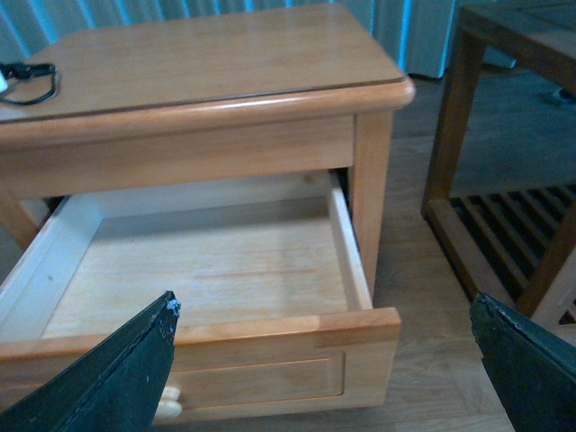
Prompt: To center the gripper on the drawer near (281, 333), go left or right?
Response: Left

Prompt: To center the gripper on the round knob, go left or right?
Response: Left

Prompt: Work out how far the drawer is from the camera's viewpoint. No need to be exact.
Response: 0.25 m

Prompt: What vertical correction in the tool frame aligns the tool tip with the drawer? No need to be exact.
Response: Down: 0.12 m

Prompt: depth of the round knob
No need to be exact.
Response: 0.28 m

